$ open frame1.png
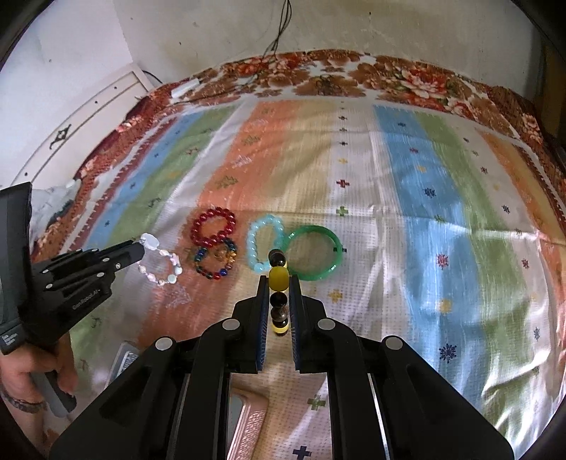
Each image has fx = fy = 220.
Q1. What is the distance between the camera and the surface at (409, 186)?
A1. 292 mm

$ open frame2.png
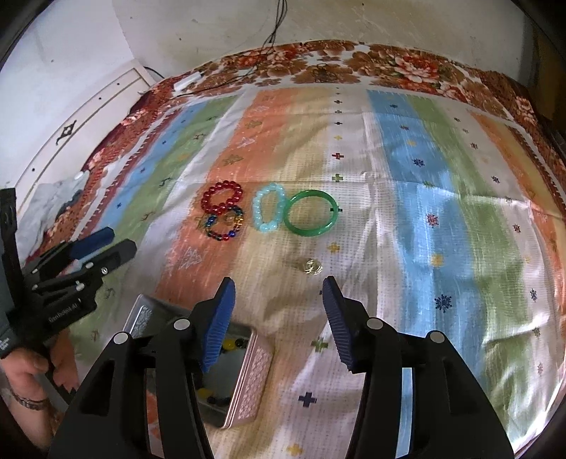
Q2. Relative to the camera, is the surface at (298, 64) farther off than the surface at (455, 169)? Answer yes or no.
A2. yes

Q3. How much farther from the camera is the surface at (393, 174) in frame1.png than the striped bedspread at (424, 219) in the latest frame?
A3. 62 mm

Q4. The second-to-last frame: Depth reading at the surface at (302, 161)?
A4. 363 mm

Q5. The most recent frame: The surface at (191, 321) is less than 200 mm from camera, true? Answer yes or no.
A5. yes

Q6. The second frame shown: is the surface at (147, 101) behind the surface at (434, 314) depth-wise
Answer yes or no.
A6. yes

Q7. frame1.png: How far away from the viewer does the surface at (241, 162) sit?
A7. 394 mm

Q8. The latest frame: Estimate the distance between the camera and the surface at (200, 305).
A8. 91 mm

